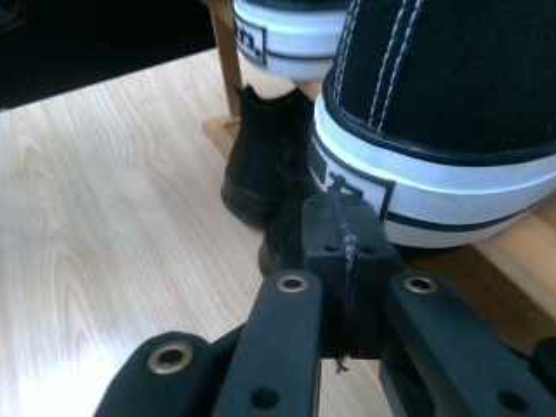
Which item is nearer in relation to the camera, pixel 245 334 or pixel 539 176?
pixel 245 334

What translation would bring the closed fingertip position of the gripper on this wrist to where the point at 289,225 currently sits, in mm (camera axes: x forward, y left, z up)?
(152, 6, -5)

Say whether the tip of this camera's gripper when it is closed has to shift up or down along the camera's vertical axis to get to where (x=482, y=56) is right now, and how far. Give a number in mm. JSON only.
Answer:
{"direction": "up", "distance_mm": 49}

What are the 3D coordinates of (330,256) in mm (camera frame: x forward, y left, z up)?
(81, -11, -10)

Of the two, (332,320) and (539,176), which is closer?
(332,320)

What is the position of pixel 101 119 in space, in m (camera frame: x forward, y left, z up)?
(0.491, 0.224, 0.114)

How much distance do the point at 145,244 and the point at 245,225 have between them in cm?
9.5

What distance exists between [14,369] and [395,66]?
13.22 inches

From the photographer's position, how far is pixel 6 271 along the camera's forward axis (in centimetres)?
34.9

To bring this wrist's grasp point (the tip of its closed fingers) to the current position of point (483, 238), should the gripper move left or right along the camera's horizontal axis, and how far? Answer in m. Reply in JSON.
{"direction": "right", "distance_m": 0.059}

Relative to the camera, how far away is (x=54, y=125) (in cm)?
48.6

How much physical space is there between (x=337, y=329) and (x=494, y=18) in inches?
3.63

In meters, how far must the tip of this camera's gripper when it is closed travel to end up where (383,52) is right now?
0.06

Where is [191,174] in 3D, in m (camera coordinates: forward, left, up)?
(0.417, 0.093, 0.037)

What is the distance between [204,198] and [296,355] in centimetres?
34.6

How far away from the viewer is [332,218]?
99 mm

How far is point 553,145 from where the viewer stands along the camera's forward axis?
112mm

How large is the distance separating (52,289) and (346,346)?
12.93 inches

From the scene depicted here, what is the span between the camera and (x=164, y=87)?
532mm

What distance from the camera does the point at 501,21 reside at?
0.10m

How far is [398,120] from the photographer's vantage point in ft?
0.40

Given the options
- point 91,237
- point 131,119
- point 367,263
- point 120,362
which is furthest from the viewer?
point 131,119

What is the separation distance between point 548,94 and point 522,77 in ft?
0.03

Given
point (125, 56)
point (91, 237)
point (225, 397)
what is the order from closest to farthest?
point (225, 397) < point (91, 237) < point (125, 56)

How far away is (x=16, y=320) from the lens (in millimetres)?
318

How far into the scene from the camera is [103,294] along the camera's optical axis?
1.077ft

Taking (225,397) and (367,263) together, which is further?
(367,263)
